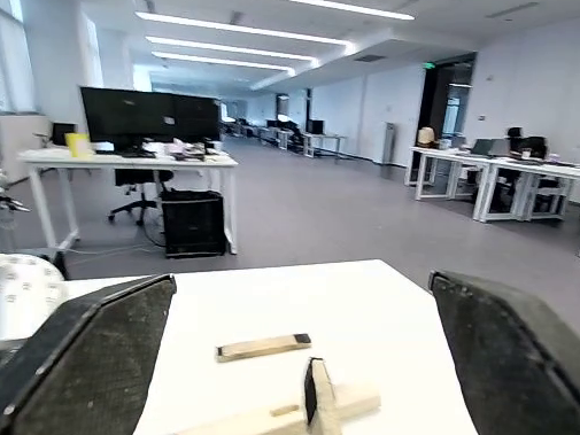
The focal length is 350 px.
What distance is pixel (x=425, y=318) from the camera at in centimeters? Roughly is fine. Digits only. 49
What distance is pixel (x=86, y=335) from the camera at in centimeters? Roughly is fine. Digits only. 6
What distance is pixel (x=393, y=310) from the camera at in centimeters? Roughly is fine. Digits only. 52
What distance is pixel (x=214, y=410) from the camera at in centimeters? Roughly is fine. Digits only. 34
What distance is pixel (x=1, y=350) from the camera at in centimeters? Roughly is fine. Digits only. 23
